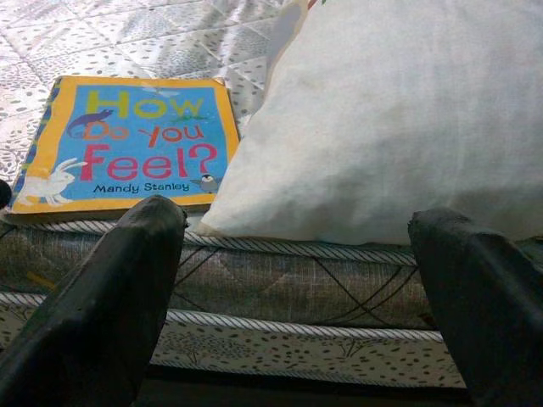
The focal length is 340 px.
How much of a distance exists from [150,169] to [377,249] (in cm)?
18.8

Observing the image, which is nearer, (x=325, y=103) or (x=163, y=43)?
(x=325, y=103)

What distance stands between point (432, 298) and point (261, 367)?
1.007 ft

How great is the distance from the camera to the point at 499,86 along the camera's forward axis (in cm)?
17.5

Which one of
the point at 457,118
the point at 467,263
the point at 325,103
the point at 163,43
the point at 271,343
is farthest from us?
the point at 163,43

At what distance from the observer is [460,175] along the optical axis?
184 millimetres

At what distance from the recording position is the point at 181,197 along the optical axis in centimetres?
26.6

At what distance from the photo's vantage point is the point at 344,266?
0.806ft

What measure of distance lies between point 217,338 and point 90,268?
10.43 inches

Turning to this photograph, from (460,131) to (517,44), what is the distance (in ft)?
0.173

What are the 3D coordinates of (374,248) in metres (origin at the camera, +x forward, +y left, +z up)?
(0.239, -0.071, -0.033)

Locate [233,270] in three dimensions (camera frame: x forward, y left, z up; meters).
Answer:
(0.246, 0.027, -0.050)

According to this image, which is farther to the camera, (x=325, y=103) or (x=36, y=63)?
(x=36, y=63)

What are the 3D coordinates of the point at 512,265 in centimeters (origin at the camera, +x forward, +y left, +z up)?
(6.5, -4.5, -1.2)

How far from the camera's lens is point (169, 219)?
0.283 ft

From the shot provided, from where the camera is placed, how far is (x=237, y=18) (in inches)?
21.46

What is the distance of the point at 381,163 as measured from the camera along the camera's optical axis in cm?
19.1

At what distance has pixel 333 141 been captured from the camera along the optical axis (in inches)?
7.81

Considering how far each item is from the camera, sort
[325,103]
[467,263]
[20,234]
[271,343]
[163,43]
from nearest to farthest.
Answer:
[467,263] < [325,103] < [20,234] < [271,343] < [163,43]

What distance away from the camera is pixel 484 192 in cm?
18.5

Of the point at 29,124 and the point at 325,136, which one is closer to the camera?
the point at 325,136

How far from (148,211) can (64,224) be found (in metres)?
0.199

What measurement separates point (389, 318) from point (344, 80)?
6.91 inches
